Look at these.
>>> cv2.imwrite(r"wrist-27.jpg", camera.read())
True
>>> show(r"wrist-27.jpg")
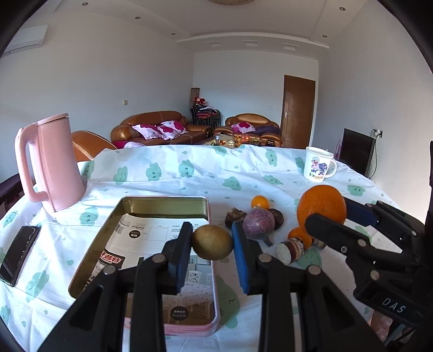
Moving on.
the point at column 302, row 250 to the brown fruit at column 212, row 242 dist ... 6 inches
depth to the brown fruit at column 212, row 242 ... 4 inches
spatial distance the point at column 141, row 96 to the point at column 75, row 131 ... 82 inches
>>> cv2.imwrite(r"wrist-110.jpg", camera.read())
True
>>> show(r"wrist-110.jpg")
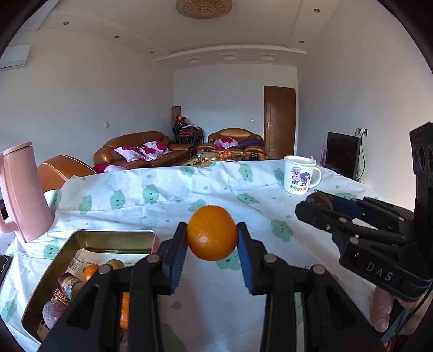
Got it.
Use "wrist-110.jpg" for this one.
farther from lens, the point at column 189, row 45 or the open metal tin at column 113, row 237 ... The point at column 189, row 45
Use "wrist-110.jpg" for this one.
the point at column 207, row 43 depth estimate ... 106 inches
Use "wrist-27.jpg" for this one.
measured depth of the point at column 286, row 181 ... 17 inches
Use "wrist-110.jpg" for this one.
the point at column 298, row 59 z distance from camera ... 109 inches
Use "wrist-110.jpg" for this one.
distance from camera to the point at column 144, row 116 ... 130 inches
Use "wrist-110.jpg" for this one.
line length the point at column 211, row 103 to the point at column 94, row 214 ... 177 inches
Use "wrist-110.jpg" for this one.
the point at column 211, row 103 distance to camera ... 164 inches
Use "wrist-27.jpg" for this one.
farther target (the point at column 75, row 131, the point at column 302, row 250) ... The point at column 75, row 131
